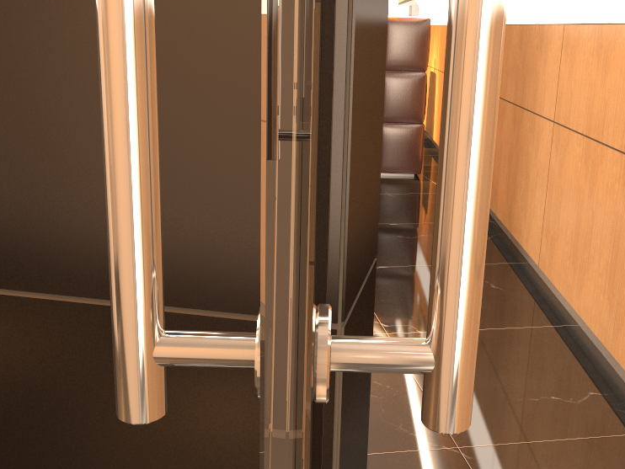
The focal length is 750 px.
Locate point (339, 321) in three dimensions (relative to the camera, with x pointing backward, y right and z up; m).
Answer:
(-1.22, 0.04, -0.14)

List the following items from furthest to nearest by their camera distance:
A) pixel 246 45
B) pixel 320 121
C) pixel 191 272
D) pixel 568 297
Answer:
pixel 568 297 > pixel 191 272 > pixel 246 45 > pixel 320 121

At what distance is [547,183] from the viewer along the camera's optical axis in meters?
4.12

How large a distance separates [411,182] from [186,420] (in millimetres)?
5876

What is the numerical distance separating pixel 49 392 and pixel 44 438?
97 mm

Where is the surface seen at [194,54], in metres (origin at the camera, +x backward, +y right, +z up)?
(-1.15, -0.18, 0.28)

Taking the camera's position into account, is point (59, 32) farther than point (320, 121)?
Yes

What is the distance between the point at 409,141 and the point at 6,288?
19.9 feet

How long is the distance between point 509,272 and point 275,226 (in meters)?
4.38

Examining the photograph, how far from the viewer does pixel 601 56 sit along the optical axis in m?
3.32

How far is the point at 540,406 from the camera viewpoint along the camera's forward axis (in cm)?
289

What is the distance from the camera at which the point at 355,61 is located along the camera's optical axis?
1125 mm

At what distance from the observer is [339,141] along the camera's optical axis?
3.72ft

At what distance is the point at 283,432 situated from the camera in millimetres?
295

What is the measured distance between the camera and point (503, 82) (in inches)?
209

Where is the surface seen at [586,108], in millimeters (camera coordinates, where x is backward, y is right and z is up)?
(-3508, 1301, 600)

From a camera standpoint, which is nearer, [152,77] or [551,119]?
[152,77]

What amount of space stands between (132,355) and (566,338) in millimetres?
3453

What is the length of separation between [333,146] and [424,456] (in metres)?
1.69

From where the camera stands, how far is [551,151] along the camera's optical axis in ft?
13.3

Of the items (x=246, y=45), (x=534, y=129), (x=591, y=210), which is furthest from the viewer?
(x=534, y=129)

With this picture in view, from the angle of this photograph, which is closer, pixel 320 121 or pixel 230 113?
pixel 320 121

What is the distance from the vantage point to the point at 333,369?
1.17ft
